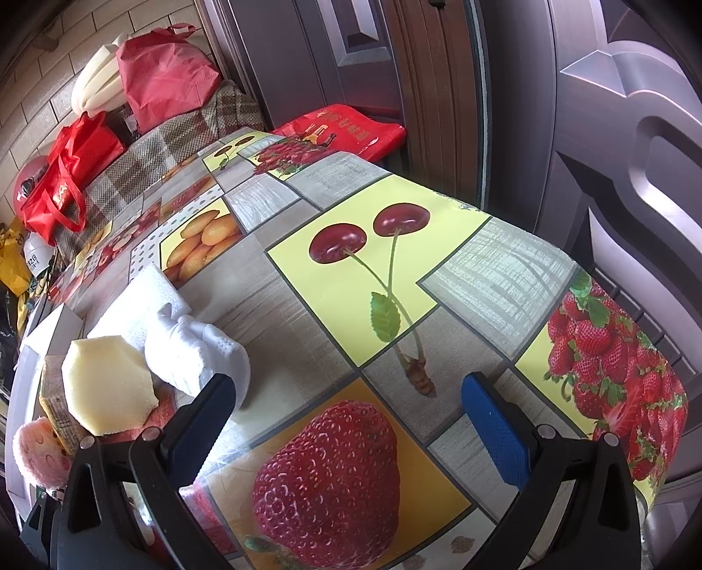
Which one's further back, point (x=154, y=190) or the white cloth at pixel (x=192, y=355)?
point (x=154, y=190)

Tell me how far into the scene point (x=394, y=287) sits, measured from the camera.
about 14.8cm

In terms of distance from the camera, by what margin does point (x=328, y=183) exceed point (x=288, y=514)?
about 14.3cm

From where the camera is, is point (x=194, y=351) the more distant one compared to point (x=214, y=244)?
no

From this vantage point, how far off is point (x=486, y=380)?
about 9.4cm

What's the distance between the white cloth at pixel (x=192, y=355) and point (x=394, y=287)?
about 10.9cm

